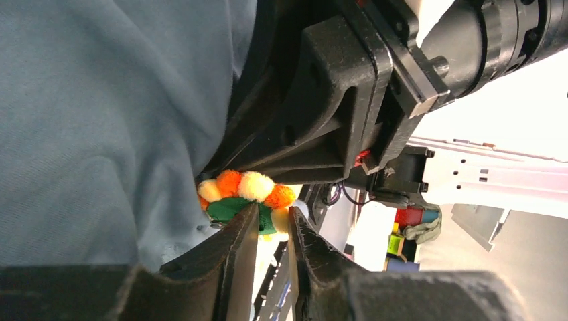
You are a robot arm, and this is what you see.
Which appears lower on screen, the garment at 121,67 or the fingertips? the fingertips
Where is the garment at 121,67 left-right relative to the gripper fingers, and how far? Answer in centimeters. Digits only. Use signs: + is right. -5.8
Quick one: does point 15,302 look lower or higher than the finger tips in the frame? lower
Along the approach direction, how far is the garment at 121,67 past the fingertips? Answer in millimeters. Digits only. 23
